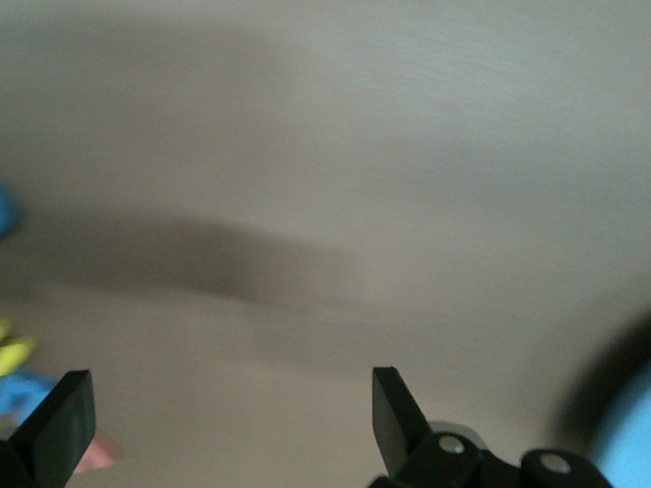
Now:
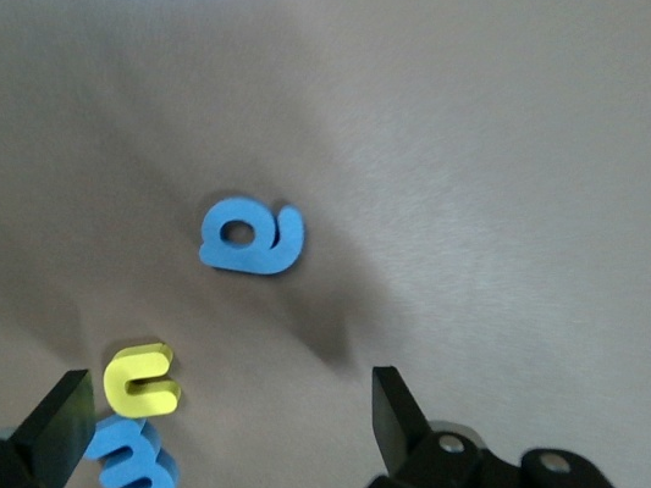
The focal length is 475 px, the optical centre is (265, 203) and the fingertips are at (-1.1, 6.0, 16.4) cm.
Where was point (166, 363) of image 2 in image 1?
[4, 328]
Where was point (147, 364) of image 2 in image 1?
out of view
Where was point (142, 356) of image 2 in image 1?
out of view
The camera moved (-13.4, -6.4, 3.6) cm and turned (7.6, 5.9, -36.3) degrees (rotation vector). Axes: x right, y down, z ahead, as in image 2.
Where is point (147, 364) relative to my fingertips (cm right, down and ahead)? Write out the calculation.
Same point in image 1: out of view, so can't triangulate
Estimated depth: about 16.2 cm
Right of the camera = (x - centre x) * depth / focal length = (147 - 265) * 16.2 / 475 = -4.0 cm
Down from the camera = (y - centre y) * depth / focal length = (364 - 203) * 16.2 / 475 = 5.5 cm
From the fingertips = (right, down, depth) - fingertips = (-4.0, 5.5, 16.2) - (-1.1, 6.0, 16.4) = (-2.9, -0.5, -0.2) cm
Between the fingers? maybe
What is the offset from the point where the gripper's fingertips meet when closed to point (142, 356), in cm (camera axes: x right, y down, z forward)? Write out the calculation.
Same point in image 1: out of view, so can't triangulate
Estimated depth: about 16.2 cm
Right of the camera = (x - centre x) * depth / focal length = (142 - 265) * 16.2 / 475 = -4.2 cm
Down from the camera = (y - centre y) * depth / focal length = (356 - 203) * 16.2 / 475 = 5.2 cm
From the fingertips = (right, down, depth) - fingertips = (-4.2, 5.2, 16.2) - (-1.1, 6.0, 16.4) = (-3.1, -0.8, -0.2) cm
Between the fingers? maybe
